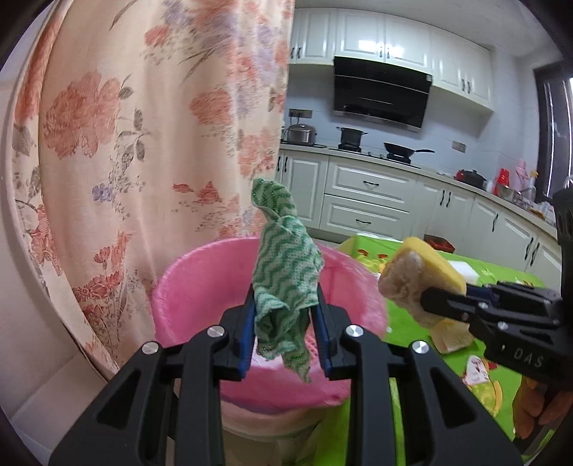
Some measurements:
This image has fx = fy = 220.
Question: Say the depth of the surface at (259, 270).
Answer: 11 cm

Question: distance camera the surface at (233, 357)
Answer: 7 cm

Question: From the surface at (233, 357), how far is the surface at (259, 270)?
Answer: 5 cm

Question: Please tell me the depth of the surface at (412, 198) as seen from the camera.
Answer: 155 cm

Question: is the surface at (354, 84) more distant from the lens than the surface at (321, 117)
Answer: no

Question: The surface at (264, 326) or the surface at (362, 154), which one's closer?
Answer: the surface at (264, 326)

